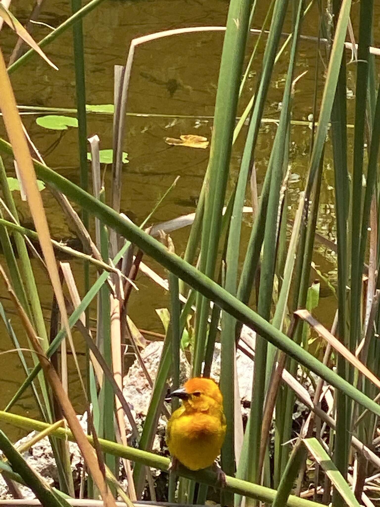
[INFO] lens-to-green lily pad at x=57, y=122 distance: 6.1 feet
